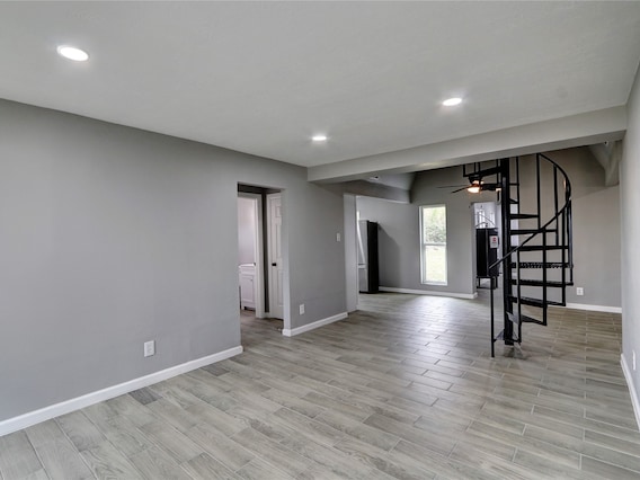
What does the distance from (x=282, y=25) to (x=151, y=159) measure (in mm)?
2190

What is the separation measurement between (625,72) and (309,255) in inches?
150

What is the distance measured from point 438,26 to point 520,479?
2463mm

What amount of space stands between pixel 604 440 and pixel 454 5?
9.18 feet

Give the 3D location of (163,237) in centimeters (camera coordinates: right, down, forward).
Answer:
(-156, -3, 336)

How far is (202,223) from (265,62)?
213 centimetres

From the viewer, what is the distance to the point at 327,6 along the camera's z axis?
1.54 meters

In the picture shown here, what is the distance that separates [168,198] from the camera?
3.41 meters

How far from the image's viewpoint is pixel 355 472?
2000mm

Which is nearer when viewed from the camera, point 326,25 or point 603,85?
point 326,25

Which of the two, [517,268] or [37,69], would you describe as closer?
[37,69]

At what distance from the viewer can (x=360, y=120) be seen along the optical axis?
3099 millimetres

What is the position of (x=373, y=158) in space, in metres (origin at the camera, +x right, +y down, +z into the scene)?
(0.68, -1.05, 4.44)

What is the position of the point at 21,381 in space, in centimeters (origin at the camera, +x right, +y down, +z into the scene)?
(-222, 105, 246)

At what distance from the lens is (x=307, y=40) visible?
71.3 inches

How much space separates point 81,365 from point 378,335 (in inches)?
137

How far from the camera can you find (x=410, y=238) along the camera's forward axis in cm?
840

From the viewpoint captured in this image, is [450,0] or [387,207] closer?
[450,0]

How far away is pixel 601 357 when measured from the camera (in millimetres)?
3847

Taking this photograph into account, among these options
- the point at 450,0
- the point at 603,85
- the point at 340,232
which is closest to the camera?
the point at 450,0

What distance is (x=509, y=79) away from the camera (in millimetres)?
2377

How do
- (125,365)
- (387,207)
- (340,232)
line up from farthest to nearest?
(387,207), (340,232), (125,365)

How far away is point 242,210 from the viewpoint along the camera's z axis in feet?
21.2
